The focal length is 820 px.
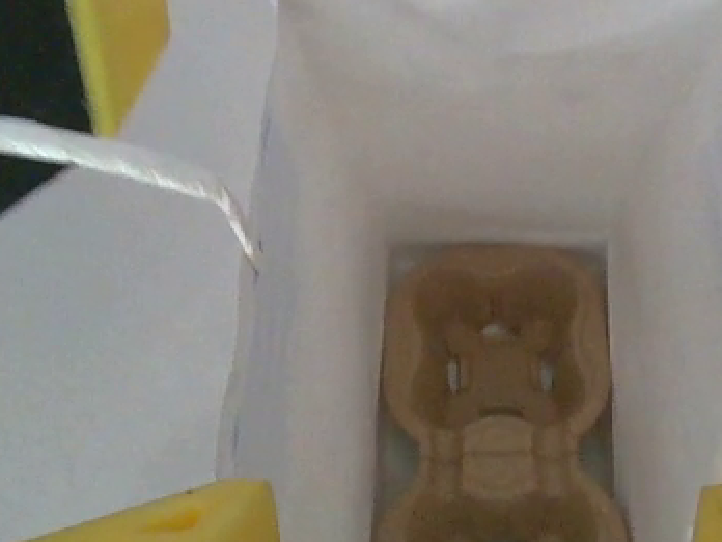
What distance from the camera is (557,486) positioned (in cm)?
35.2

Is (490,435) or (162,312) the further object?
(162,312)

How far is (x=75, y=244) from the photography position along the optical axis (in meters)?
0.478

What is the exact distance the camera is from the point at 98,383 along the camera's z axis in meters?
0.456

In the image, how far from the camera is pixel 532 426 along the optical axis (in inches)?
14.32

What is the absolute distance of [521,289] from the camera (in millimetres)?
399

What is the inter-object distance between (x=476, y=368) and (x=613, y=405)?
7.8 cm

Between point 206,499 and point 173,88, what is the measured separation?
0.440 metres

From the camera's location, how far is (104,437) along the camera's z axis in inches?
17.65

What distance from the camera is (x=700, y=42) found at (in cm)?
20.8

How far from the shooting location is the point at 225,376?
44.7 centimetres

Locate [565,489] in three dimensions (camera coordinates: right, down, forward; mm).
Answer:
(89, 95, 351)

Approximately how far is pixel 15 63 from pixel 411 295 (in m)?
0.257

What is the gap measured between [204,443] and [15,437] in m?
0.099

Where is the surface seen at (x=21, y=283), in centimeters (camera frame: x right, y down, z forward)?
(-18.4, 0.6, 47.7)

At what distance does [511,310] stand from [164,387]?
187 millimetres

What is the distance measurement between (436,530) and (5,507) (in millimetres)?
228

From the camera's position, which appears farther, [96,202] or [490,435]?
[96,202]

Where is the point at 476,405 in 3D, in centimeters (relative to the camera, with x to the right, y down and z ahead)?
(5.8, 6.6, 40.3)

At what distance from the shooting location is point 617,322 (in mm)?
355

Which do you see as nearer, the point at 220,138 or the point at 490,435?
the point at 490,435
